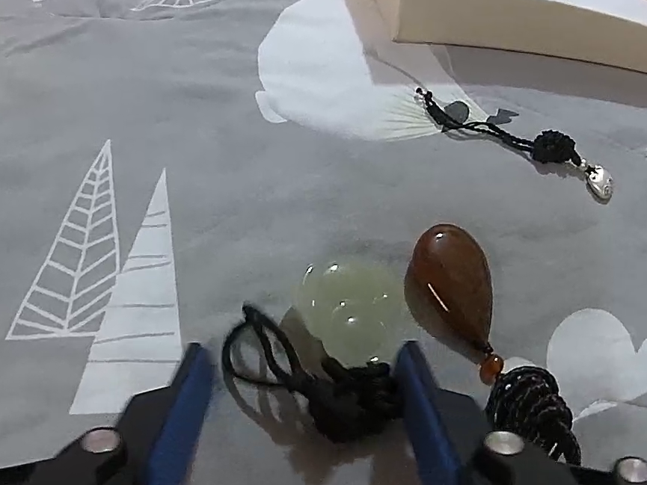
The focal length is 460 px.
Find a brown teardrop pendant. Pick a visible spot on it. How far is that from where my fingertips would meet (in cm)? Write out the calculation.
Where the fingertips would meet: pixel (298, 362), depth ≈ 13.1 cm
Brown teardrop pendant: pixel (448, 268), depth ≈ 13.2 cm
Ahead = object depth - fingertip depth = 13.2 - 13.1 = 0.1 cm
Right of the fingertips ≈ 4.4 cm
Down from the fingertips ≈ -2.7 cm
Straight-line distance = √(ahead² + right² + down²) = √(0.1² + 4.4² + (-2.7)²) = 5.2 cm
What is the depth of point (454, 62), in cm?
19.1
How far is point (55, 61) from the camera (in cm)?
19.0
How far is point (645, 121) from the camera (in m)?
0.183
